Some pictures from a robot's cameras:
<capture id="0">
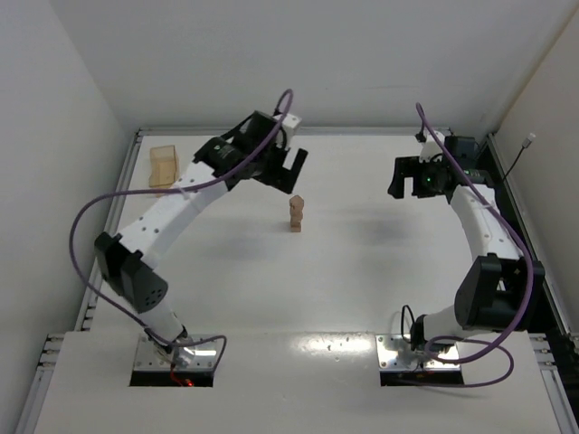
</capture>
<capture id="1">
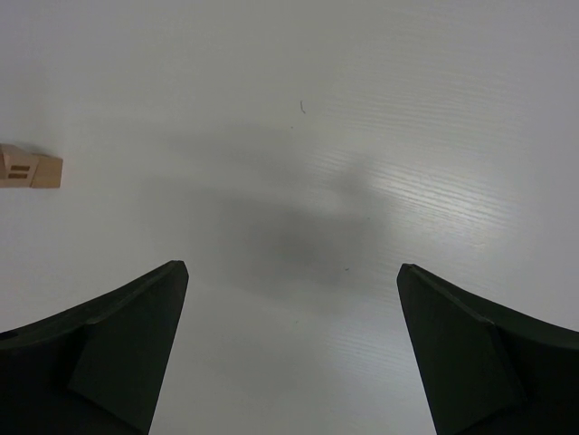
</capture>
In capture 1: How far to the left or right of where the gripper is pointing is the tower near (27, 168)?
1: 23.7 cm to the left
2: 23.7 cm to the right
1
